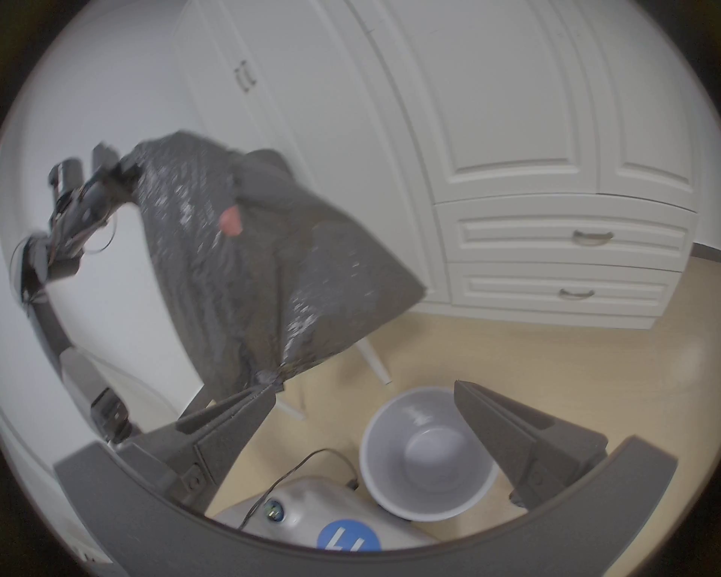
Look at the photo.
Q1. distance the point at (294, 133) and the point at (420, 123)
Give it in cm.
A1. Around 37.1 centimeters.

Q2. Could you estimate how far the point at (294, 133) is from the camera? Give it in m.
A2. Around 0.471 meters.

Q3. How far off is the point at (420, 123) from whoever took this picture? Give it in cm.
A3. Around 33.1 centimeters.

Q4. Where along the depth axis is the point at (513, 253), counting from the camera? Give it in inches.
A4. Around 16.6 inches.

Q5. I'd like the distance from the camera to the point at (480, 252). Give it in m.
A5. Around 0.474 meters.

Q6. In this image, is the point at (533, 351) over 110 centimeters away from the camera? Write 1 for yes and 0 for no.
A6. 0

